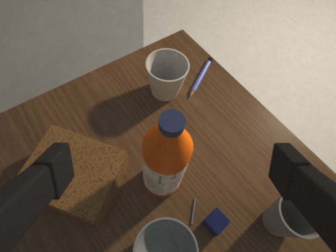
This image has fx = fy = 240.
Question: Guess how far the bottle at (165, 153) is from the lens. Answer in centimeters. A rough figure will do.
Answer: 29

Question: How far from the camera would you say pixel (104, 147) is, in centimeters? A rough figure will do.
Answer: 41

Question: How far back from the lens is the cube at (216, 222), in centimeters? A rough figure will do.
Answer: 40

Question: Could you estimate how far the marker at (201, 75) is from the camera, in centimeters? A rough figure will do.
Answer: 57

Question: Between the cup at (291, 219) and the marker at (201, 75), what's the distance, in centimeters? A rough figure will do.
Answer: 34

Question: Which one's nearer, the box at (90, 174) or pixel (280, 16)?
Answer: box at (90, 174)

